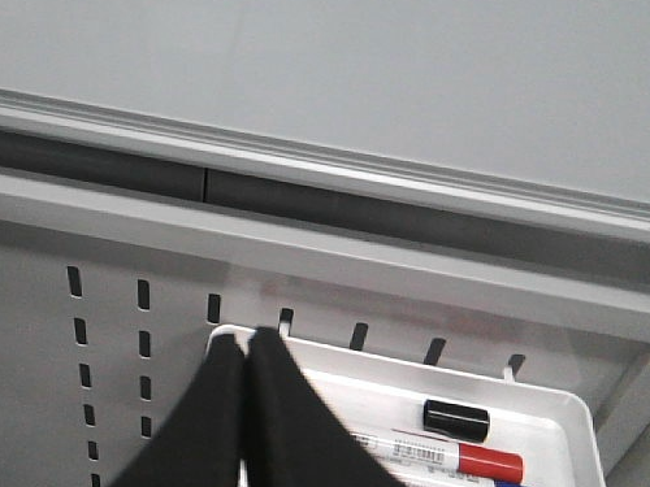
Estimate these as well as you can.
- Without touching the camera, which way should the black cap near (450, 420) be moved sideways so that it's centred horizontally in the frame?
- Left
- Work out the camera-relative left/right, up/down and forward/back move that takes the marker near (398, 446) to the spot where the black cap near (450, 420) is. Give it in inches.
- 1.2 inches to the right, 0.4 inches up, 0.5 inches forward
